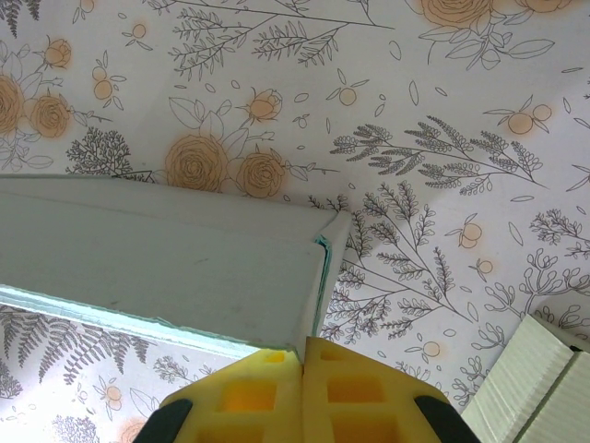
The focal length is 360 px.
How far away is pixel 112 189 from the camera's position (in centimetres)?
15.8

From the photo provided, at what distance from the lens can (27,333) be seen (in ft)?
0.829

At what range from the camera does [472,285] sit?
195mm

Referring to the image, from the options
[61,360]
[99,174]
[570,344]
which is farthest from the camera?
[61,360]

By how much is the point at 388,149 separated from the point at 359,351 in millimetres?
117

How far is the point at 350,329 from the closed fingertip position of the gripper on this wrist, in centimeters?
12.4

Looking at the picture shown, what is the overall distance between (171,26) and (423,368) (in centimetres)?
24.8

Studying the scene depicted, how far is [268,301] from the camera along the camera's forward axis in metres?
0.081

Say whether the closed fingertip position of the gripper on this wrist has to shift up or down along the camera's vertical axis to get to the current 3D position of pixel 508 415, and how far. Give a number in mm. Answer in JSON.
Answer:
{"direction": "down", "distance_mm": 54}

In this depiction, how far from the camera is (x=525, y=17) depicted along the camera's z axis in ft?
0.584

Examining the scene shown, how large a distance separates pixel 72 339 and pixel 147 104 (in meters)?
0.168

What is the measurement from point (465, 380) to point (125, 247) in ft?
0.637

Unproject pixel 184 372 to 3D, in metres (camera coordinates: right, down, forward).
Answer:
(-0.073, 0.098, 0.233)

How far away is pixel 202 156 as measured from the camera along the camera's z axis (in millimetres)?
216

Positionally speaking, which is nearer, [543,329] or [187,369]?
[543,329]

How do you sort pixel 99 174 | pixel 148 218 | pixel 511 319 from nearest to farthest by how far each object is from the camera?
pixel 148 218
pixel 511 319
pixel 99 174

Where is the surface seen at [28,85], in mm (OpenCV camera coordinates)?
(-176, -89, 232)

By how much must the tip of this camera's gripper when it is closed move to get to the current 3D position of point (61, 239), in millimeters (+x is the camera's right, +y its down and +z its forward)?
(-66, -31, 4)

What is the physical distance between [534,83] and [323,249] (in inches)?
6.21

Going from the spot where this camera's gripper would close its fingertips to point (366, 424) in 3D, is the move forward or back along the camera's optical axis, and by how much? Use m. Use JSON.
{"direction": "back", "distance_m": 0.035}

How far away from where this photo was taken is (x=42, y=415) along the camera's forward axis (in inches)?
10.14

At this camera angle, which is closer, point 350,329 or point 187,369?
point 350,329

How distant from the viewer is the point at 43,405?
0.256 metres

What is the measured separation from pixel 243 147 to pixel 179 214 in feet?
0.318

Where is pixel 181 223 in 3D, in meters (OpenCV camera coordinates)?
(-0.035, 0.001, 0.109)

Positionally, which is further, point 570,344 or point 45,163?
point 45,163

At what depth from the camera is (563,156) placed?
0.181m
